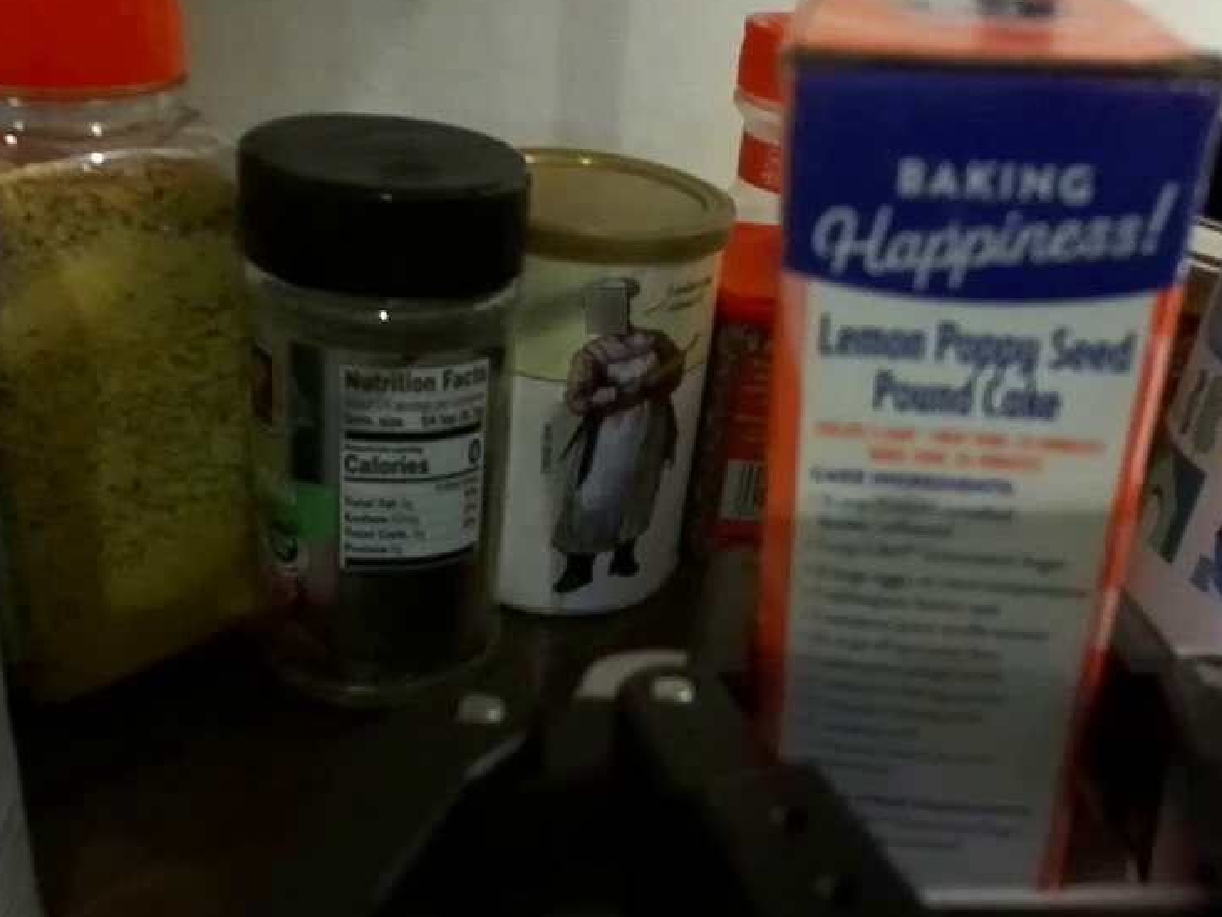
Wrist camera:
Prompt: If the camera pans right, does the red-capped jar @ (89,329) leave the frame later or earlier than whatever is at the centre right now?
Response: Earlier.

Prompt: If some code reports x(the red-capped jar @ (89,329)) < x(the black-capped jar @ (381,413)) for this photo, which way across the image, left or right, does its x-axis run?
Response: Right.

